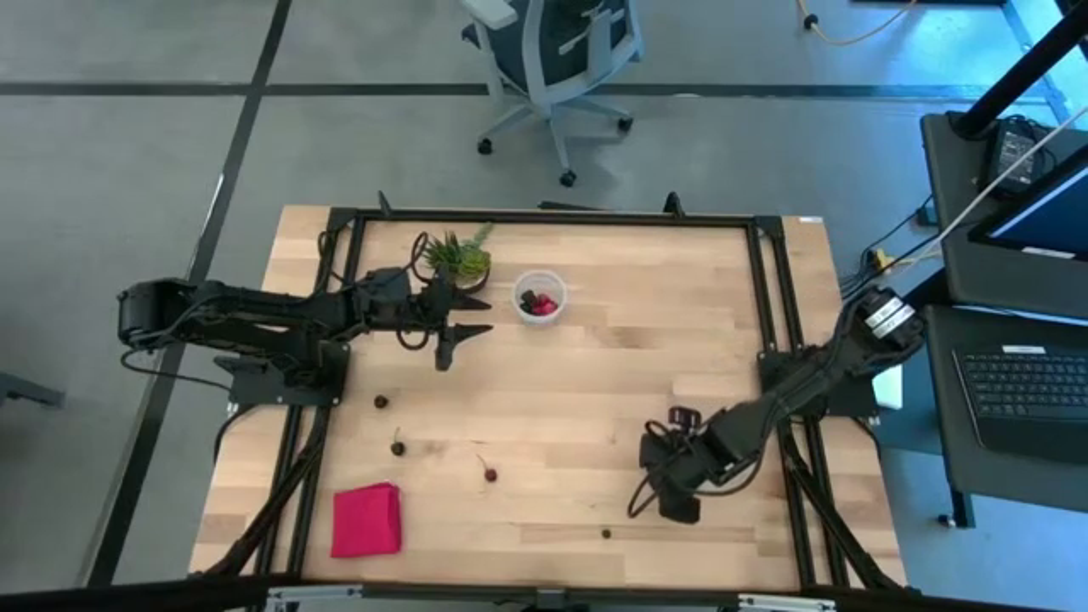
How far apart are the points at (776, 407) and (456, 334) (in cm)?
49.3
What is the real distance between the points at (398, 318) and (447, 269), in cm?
12.2
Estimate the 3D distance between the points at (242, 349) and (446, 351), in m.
0.311
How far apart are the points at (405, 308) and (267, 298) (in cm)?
20.1
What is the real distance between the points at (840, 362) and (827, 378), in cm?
2.6
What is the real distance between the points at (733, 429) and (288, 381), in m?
0.730
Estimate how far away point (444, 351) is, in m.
0.866
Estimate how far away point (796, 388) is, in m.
0.691
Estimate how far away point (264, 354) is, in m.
0.869
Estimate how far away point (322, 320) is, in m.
0.815
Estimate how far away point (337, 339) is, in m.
0.848
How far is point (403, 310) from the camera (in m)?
0.876
